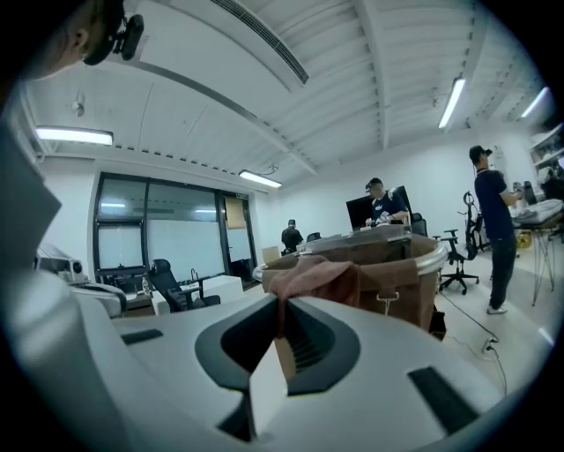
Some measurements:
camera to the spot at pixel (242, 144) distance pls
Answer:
approximately 86.7 inches
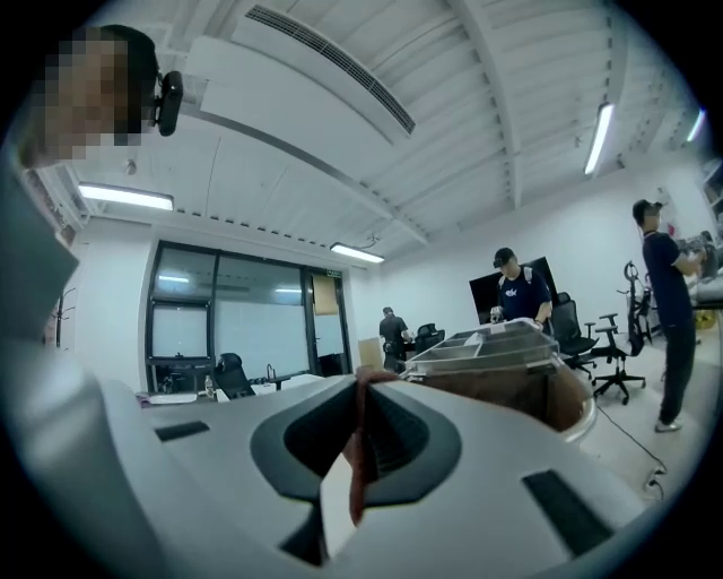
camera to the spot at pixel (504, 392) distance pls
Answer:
approximately 11.8 inches
